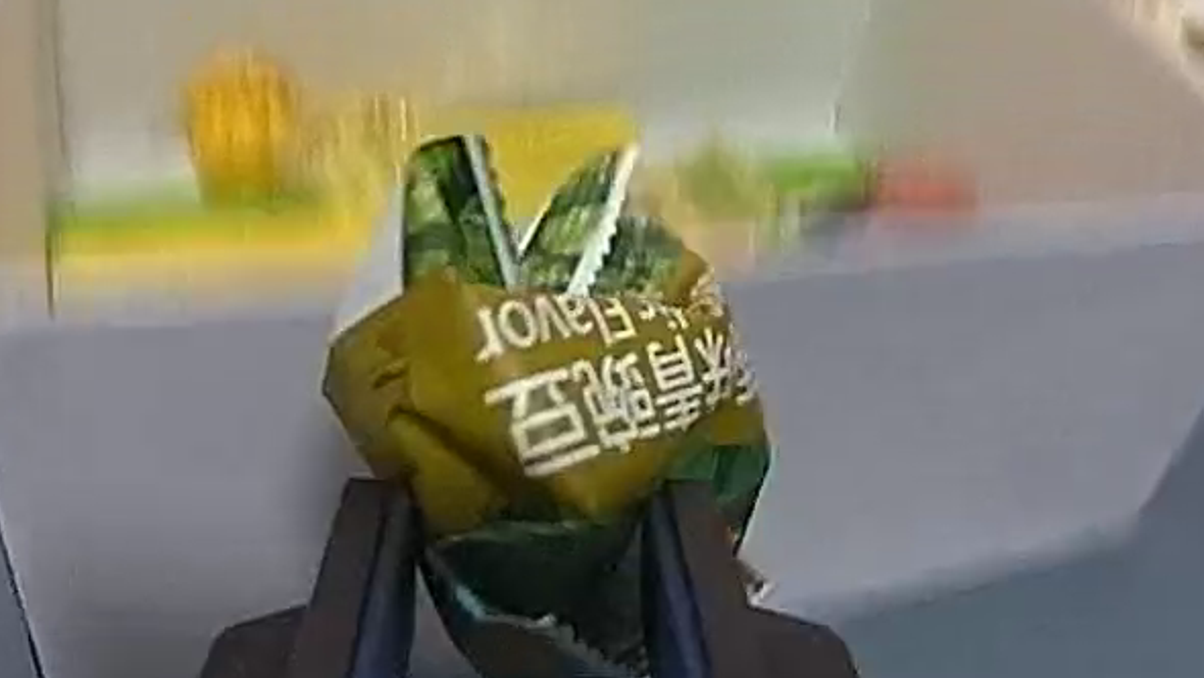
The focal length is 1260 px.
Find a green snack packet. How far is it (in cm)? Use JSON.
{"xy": [568, 368], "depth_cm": 11.6}
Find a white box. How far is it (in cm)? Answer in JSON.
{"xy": [986, 397], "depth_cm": 24.9}
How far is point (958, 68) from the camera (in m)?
0.394
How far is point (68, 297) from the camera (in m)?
0.177
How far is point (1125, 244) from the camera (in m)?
0.230
